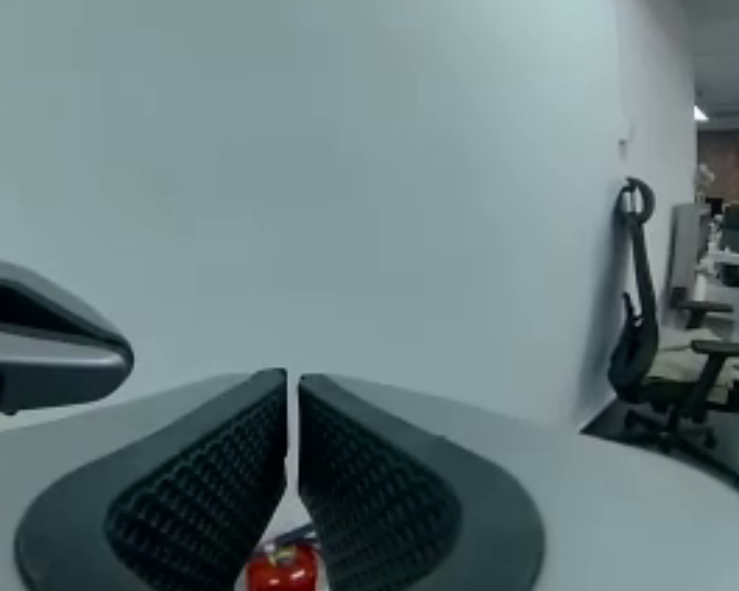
- Could you tell me how far apart the spot at 115,277 and the spot at 34,171 really are (centimeters)?
- approx 17.7 centimeters
- Distance of the spot at 241,497 from camera < 5 centimeters?
- no
- What's the camera depth reading for the spot at 439,157 (centimeters)?
- It's 85.8 centimeters away.
- Depth to the spot at 18,76, please. Use centimeters.
- 34.7 centimeters, roughly.
- Say which is more distant from the camera: the spot at 126,305 or the spot at 556,380.
- That would be the spot at 556,380.
- Taking depth into account, what's the distance between the spot at 18,76 and the spot at 126,305 (centimeters)?
- It comes to 33.8 centimeters.
- ok so the spot at 115,277 and the spot at 34,171, which one is further away from the camera in this shot
- I'd go with the spot at 115,277.
